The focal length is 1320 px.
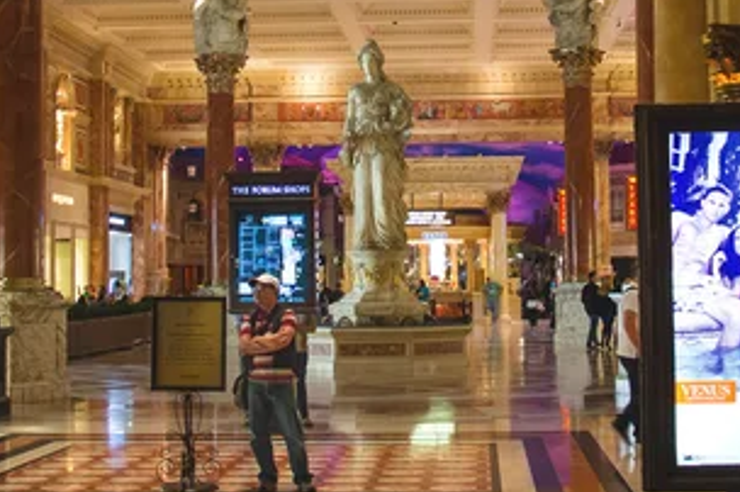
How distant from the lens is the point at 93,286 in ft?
95.6

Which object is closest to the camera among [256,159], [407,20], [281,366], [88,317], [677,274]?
[677,274]

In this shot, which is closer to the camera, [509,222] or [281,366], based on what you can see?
[281,366]

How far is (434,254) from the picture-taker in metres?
40.2

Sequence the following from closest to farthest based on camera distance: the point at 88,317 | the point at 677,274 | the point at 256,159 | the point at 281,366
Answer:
the point at 677,274 < the point at 281,366 < the point at 88,317 < the point at 256,159

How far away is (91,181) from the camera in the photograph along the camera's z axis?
1151 inches

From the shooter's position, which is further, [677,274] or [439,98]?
[439,98]

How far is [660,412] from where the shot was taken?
4.29 m

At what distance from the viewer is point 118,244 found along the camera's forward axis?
105ft

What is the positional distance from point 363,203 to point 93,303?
9454mm

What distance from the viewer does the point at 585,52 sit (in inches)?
904

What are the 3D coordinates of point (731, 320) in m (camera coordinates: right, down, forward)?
(1.19, 0.24, 4.34)

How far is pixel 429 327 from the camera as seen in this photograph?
15.7 m

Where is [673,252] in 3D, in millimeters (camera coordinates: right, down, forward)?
(997, 20, 4322)

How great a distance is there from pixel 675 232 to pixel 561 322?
60.5 feet

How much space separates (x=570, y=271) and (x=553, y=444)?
42.7 ft

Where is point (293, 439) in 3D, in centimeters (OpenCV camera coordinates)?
(-44, 111, 760)

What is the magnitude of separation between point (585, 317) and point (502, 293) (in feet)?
44.4

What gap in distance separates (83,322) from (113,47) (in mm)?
10689

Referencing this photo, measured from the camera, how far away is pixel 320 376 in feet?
53.0

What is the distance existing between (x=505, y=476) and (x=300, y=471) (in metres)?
1.40

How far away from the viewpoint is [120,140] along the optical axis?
3155cm

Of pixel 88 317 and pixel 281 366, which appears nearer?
pixel 281 366
